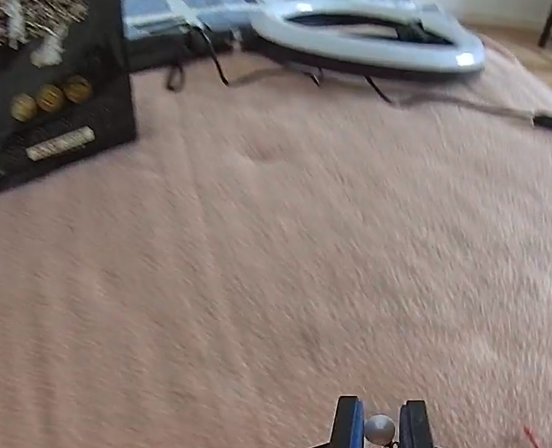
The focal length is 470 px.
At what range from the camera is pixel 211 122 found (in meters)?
0.353

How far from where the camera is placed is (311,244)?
0.843ft

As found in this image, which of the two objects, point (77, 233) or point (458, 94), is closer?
point (77, 233)

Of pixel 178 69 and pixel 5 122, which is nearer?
pixel 5 122

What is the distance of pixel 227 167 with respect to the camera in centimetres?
31.0

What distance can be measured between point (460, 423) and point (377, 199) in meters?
0.151

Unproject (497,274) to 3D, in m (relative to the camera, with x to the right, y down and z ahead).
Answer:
(0.123, 0.026, 0.243)

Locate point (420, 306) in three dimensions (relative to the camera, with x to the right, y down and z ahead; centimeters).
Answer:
(7.2, 4.1, 22.5)

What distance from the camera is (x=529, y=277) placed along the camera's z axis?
24.3 centimetres

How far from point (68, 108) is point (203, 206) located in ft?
0.394

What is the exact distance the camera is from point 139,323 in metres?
0.215

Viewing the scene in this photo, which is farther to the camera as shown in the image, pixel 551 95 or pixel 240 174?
pixel 551 95

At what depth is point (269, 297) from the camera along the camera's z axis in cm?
22.8

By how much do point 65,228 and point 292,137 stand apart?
0.169 metres

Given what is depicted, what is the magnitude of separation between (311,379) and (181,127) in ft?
0.739

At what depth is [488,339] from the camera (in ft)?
0.691

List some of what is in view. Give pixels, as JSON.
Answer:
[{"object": "pearl earring", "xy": [380, 427]}]

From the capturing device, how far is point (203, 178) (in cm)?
30.0
